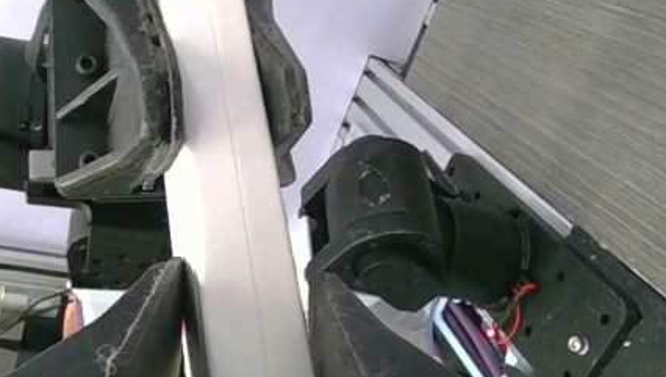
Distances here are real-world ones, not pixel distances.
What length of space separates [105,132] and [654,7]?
0.331m

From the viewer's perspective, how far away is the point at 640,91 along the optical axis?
1.304ft

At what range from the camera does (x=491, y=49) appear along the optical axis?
1.734 ft

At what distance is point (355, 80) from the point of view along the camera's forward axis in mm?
703

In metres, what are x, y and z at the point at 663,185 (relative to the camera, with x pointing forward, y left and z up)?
(0.373, -0.171, 0.001)

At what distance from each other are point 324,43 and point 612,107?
0.325 meters

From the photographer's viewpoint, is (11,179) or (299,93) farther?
(11,179)

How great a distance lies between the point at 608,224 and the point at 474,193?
0.370 ft

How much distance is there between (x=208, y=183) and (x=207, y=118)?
1.5 cm

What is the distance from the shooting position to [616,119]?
408 millimetres

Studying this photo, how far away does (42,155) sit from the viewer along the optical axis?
202mm

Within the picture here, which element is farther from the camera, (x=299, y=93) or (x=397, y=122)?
(x=397, y=122)

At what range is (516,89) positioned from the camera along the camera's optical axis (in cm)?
49.4

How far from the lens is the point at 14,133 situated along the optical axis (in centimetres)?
26.9

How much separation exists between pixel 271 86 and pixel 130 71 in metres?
0.031

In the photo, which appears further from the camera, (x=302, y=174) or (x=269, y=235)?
(x=302, y=174)

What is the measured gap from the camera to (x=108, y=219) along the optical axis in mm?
310

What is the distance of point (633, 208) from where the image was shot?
38.5cm

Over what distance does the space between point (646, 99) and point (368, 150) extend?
15.5 centimetres

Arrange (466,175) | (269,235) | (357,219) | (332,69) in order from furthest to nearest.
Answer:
(332,69)
(466,175)
(357,219)
(269,235)

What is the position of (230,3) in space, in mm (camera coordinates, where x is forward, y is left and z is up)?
(158, 24, 43)

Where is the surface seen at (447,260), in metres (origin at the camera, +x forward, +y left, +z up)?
(0.395, -0.064, -0.041)

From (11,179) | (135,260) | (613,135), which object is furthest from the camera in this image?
(613,135)
